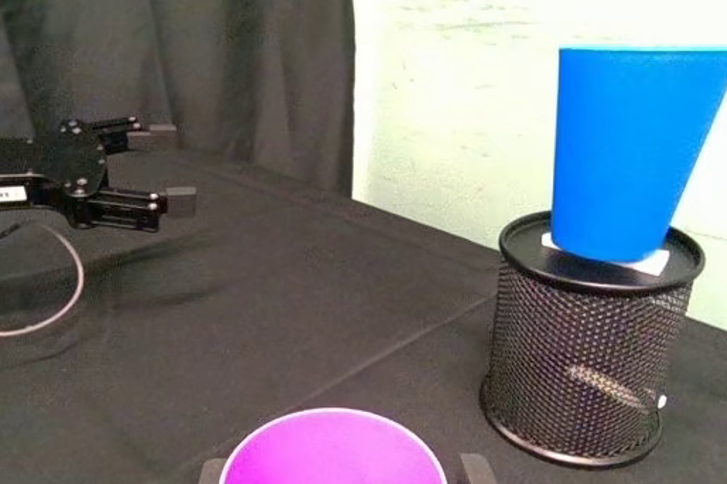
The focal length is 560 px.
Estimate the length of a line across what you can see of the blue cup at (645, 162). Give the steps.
Real size ~ 8.1 cm
Edges: (641, 258), (650, 50)
Size in pixels = sqrt((650 - 641)**2 + (258 - 50)**2) = 208 px
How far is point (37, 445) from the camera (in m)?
0.289
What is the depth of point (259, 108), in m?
0.894
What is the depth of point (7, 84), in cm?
69.0
